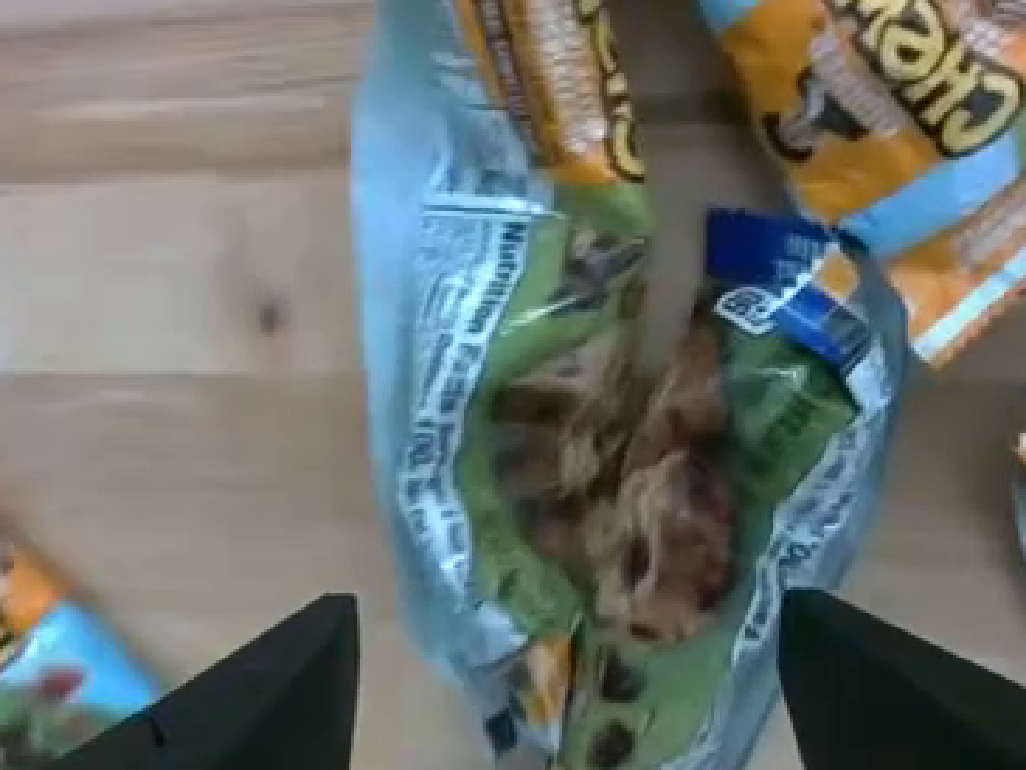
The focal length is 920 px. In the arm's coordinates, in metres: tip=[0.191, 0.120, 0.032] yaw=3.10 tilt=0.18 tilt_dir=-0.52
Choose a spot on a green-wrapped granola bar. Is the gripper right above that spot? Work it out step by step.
Green-wrapped granola bar: at (600, 462)
Where the gripper would land: (605, 574)
Error right in the picture ≈ -0.002 m
Error up in the picture ≈ 0.014 m
Picture right, in the arm's axes = (cos(yaw), sin(yaw)) = (cos(3.10), sin(3.10)) = (-0.999, 0.042)
Picture up, in the arm's axes = (-sin(yaw), cos(yaw)) = (-0.042, -0.999)
Move = error right × picture right + error up × picture up = -0.002 × (-0.999, 0.042) + 0.014 × (-0.042, -0.999) = (0.001, -0.014) m
Goal = tip + move = (0.191, 0.120) + (0.001, -0.014) = (0.192, 0.106) m
Length of the move = √(0.001² + (-0.014)²) = 0.014 m
Lined up (within 0.02 m)? 0.014 < 0.02, so yes
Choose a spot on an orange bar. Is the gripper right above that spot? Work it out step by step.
Orange bar: at (929, 111)
Where the gripper would land: (605, 574)
Error right in the picture ≈ 0.037 m
Error up in the picture ≈ 0.062 m
Picture right, in the arm's axes = (cos(yaw), sin(yaw)) = (cos(3.10), sin(3.10)) = (-0.999, 0.042)
Picture up, in the arm's axes = (-sin(yaw), cos(yaw)) = (-0.042, -0.999)
Move = error right × picture right + error up × picture up = 0.037 × (-0.999, 0.042) + 0.062 × (-0.042, -0.999) = (-0.040, -0.060) m
Goal = tip + move = (0.191, 0.120) + (-0.040, -0.060) = (0.151, 0.060) m
Length of the move = √((-0.040)² + (-0.060)²) = 0.072 m
Lined up (within 0.02 m)? 0.072 ≥ 0.02, so no
